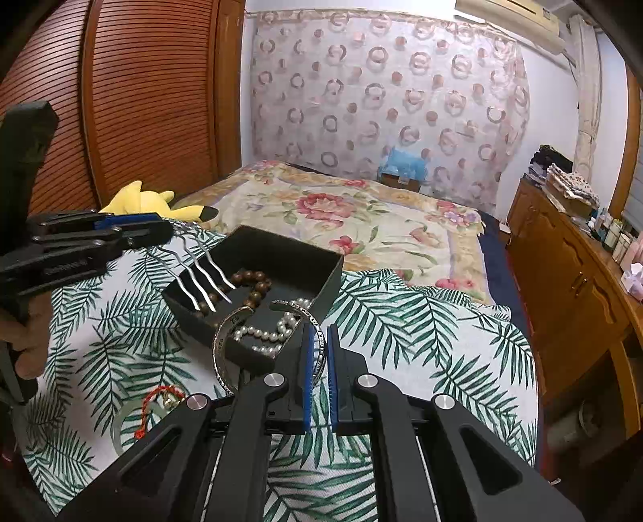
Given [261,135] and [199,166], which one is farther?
[261,135]

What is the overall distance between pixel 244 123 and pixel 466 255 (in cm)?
217.0

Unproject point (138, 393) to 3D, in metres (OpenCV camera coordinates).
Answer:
(-0.173, 0.117, 0.166)

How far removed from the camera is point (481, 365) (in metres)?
0.21

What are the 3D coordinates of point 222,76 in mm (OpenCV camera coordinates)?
(-538, -1063, 963)

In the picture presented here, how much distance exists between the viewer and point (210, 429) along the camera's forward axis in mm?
62

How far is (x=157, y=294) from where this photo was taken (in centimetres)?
26.1

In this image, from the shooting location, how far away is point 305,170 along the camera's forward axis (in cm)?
138.9

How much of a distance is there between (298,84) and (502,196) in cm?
191.6

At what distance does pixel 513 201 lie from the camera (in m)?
1.54

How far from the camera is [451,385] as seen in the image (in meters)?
0.19

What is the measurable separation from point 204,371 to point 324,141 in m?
2.06

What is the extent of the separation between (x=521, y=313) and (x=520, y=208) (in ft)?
4.43

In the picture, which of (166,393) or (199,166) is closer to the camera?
(166,393)

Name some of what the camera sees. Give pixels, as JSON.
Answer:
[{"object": "silver cuff bangle", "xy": [225, 345]}]

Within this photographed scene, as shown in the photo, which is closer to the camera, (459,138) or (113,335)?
(113,335)

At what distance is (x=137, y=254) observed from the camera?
31.8 cm

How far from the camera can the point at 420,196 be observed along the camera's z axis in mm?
1225
